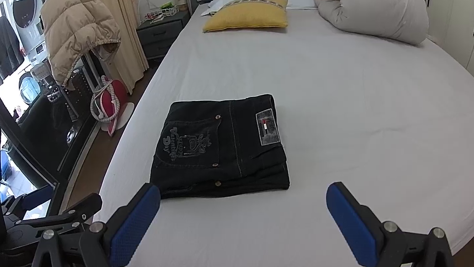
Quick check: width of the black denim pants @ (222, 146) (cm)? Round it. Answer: I'd estimate 25 centimeters.
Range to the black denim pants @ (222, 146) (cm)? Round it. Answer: Looks like 39 centimeters.
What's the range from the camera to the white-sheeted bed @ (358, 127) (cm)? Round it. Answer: It's about 43 centimeters away.
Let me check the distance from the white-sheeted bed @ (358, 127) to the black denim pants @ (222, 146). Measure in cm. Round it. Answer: About 31 centimeters, straight-line.
